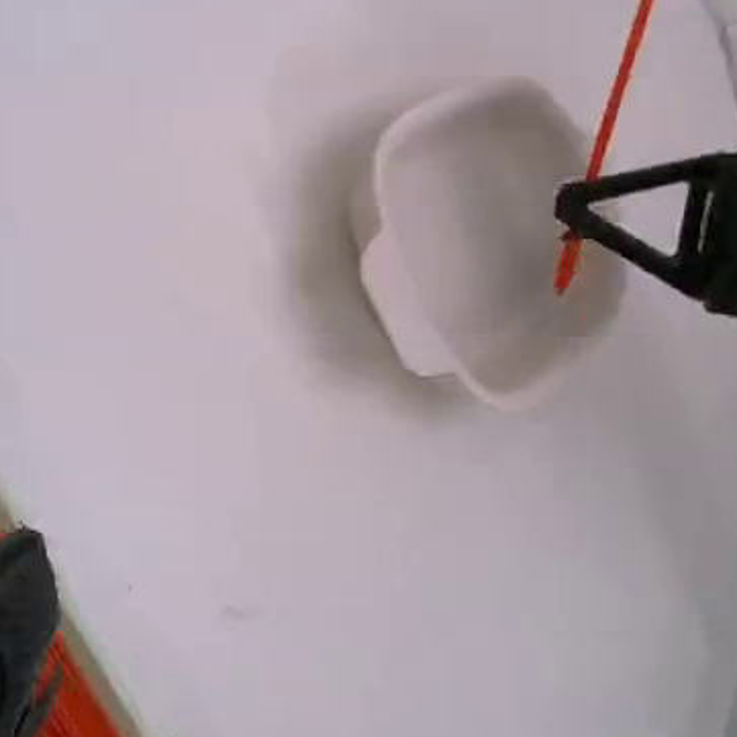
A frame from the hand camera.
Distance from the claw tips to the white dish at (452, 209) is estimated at 34.0 cm.
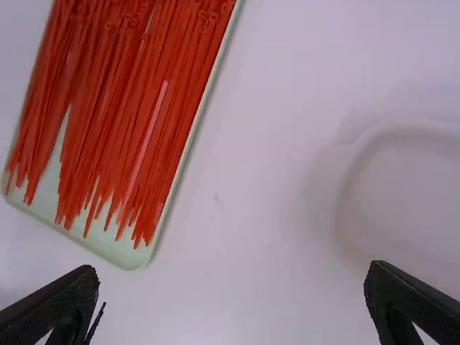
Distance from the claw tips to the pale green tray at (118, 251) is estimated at 29.4 cm.
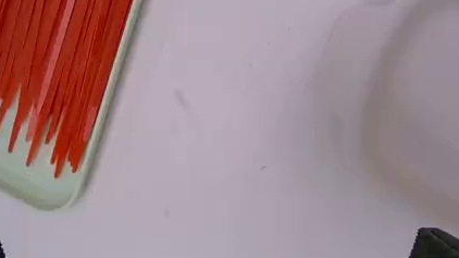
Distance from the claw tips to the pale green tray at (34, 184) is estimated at 28.7 cm.
